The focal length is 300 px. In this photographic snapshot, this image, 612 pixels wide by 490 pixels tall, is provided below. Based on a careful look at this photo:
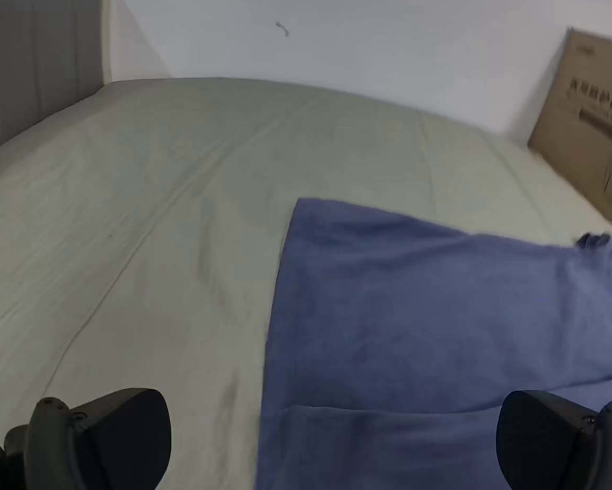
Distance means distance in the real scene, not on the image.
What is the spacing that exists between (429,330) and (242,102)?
59.3cm

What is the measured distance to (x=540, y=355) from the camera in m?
0.197

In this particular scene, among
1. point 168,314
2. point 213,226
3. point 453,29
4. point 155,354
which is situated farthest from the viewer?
point 453,29

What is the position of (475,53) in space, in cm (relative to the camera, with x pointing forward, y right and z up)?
(71.4, 51.7, 61.2)

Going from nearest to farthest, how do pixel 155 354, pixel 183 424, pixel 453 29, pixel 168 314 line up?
1. pixel 183 424
2. pixel 155 354
3. pixel 168 314
4. pixel 453 29

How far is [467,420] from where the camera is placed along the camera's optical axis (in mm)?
154

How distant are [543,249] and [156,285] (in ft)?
1.490

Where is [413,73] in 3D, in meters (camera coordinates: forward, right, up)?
(0.787, 0.321, 0.534)

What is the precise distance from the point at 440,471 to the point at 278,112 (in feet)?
1.976

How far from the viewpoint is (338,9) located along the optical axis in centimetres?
67.9

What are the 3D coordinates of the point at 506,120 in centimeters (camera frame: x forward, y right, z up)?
(84.1, 70.2, 45.1)

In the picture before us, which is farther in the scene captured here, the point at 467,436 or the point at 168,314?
the point at 168,314

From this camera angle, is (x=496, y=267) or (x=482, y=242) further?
(x=482, y=242)

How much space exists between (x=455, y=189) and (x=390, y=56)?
0.601 meters

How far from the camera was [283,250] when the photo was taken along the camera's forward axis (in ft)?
0.853

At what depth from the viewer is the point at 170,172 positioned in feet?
1.118

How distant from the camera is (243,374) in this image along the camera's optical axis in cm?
17.3

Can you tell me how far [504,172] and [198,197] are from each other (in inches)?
22.89

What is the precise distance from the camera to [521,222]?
370 millimetres

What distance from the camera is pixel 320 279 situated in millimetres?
239

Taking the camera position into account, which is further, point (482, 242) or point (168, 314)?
point (482, 242)

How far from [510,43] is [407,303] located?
100.3cm

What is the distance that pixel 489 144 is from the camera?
2.240 ft
